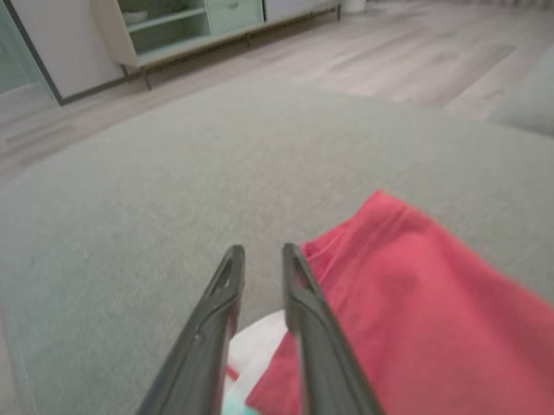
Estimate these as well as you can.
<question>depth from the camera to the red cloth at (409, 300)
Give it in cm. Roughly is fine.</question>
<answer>It's about 11 cm away.</answer>
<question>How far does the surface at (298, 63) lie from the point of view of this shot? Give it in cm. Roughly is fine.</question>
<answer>Looks like 185 cm.</answer>
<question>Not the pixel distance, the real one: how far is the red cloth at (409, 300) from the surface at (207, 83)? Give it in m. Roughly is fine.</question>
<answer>I get 1.86 m.</answer>
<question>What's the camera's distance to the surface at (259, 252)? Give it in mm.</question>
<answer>About 190 mm from the camera.</answer>
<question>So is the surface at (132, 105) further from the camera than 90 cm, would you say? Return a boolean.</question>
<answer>True</answer>
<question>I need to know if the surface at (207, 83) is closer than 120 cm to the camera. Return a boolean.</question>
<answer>False</answer>
